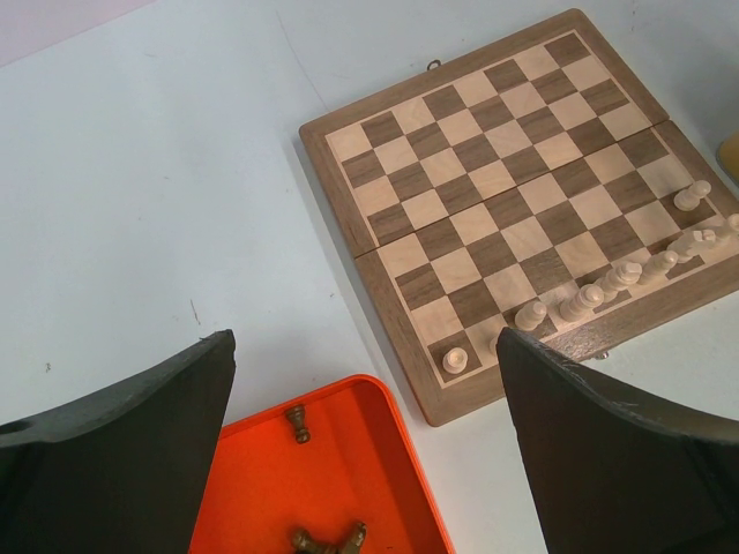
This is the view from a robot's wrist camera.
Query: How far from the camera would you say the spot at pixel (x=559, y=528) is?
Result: Roughly 0.105 m
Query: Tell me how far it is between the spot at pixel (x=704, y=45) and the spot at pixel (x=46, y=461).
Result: Roughly 0.556 m
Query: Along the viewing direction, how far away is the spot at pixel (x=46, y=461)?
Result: Roughly 0.064 m
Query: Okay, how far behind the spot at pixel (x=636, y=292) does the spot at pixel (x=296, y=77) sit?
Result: Roughly 0.129 m
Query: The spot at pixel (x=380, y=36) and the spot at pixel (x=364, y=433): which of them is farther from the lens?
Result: The spot at pixel (x=380, y=36)
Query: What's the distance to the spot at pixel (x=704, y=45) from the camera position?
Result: Roughly 0.416 m
